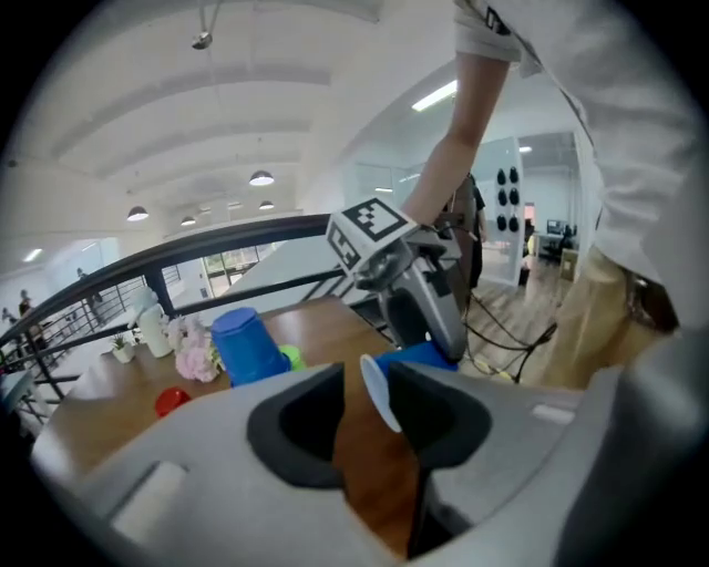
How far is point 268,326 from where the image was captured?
0.411 metres

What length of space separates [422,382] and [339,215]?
0.495 feet

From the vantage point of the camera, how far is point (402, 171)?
3540 millimetres

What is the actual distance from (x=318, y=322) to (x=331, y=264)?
6.057ft

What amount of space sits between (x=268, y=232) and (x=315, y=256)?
159.8 centimetres

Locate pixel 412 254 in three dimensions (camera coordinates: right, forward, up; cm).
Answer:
(4.7, 14.9, 2.5)

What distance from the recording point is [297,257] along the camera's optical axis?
1924 millimetres

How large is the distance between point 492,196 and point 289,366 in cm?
350.3

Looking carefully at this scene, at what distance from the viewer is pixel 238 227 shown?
0.444m

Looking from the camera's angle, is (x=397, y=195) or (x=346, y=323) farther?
(x=397, y=195)

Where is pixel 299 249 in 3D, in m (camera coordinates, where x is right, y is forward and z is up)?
(-0.756, 1.932, 0.383)

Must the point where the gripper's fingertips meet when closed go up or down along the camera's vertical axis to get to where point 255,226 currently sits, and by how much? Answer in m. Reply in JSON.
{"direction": "up", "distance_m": 0.230}

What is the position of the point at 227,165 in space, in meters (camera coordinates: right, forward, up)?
(-3.262, 2.908, 2.816)

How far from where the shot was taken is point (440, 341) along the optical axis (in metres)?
0.136

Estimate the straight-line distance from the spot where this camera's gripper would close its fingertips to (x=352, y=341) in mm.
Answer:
231

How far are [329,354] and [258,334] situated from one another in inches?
7.20

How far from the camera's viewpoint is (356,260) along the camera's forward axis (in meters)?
0.174

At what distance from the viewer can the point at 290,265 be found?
1.892 m

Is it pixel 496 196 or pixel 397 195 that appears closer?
pixel 496 196

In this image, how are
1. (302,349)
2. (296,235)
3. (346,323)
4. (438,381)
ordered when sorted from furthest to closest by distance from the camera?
(296,235), (346,323), (302,349), (438,381)

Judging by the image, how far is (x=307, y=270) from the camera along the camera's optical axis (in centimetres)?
201.7

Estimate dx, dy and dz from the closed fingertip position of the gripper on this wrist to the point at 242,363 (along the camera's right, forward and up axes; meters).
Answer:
(-0.118, 0.015, -0.023)

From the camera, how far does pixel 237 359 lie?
123mm

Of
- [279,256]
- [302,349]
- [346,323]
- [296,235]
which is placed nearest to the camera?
[302,349]

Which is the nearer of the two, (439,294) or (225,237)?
(439,294)

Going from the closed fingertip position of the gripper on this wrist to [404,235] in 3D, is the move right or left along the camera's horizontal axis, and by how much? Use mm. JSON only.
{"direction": "right", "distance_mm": 33}

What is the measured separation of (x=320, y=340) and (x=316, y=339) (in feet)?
0.037
